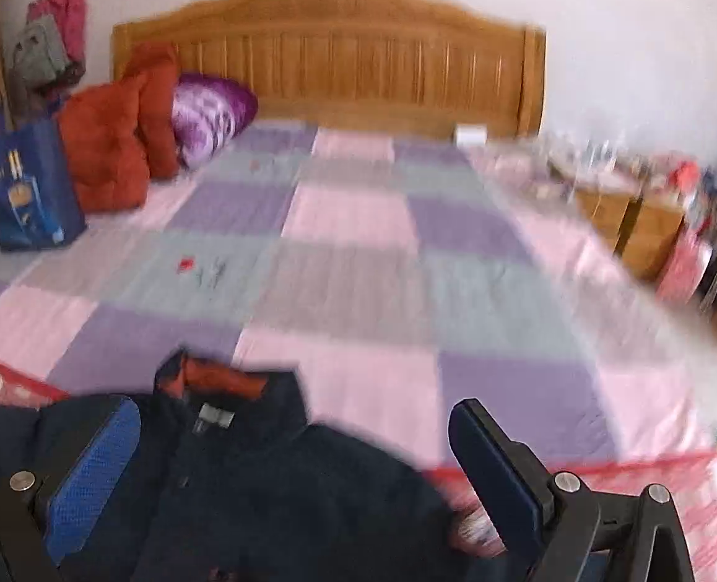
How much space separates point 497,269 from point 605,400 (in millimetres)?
385

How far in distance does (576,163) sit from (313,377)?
162.8cm

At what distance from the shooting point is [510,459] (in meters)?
0.085

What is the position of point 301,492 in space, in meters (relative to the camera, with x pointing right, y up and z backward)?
(-0.056, -0.222, -0.369)

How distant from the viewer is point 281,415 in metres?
0.425

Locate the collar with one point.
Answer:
[216,377]

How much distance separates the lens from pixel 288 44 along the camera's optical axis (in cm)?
134.3

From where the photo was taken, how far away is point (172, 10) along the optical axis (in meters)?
1.219

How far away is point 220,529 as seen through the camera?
32.4cm

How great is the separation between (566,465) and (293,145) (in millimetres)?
1331

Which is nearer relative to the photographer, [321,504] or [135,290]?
[321,504]

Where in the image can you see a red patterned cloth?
[713,522]

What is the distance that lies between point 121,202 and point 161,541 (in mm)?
906

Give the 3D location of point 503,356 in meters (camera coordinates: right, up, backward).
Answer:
(0.249, -0.110, -0.602)

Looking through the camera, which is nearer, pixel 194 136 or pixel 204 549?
pixel 204 549

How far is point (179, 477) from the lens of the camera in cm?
36.2

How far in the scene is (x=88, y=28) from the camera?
1.187 metres

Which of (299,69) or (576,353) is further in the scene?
(299,69)

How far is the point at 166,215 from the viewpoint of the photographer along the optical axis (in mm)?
887
